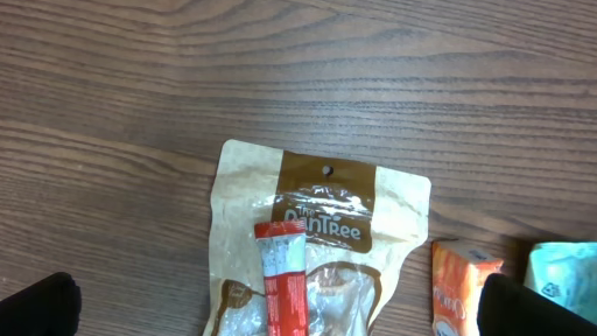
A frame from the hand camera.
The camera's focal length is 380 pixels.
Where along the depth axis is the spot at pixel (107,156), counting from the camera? Approximately 0.268 m.
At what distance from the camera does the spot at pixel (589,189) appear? Approximately 0.300 m.
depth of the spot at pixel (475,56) Approximately 0.285 m.
